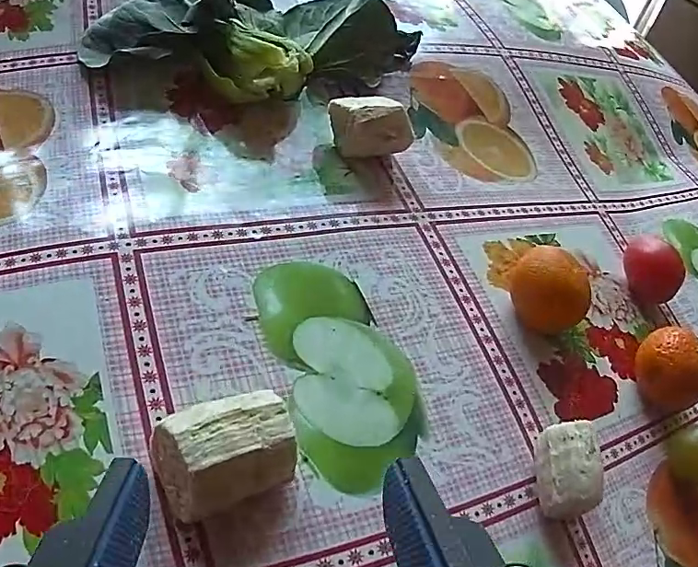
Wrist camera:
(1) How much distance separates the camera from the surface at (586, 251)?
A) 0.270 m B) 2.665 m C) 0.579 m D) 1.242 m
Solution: A
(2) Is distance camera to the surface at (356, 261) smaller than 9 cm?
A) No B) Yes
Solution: A
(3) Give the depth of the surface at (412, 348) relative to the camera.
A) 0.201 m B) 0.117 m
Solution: A
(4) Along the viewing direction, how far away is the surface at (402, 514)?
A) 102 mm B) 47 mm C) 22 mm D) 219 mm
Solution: A
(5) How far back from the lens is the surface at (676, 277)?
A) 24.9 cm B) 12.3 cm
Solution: A
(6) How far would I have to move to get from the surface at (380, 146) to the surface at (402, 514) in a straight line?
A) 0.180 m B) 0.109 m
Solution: A
